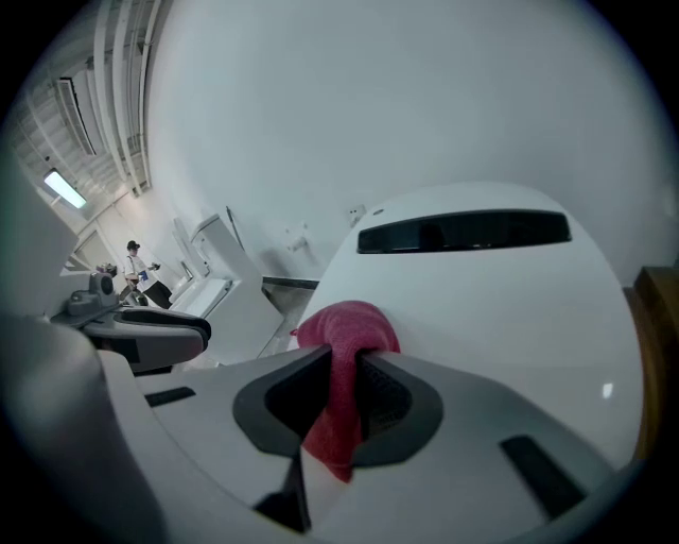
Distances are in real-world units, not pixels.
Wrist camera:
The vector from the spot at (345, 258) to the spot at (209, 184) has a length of 1289 mm.
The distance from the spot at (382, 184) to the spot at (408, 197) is 205 mm.
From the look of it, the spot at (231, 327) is 661 mm from the camera.
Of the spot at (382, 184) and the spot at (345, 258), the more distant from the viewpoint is the spot at (382, 184).
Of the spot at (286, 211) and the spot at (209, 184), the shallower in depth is the spot at (286, 211).
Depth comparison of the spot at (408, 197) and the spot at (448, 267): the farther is the spot at (408, 197).
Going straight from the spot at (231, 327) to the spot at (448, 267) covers 868 mm.
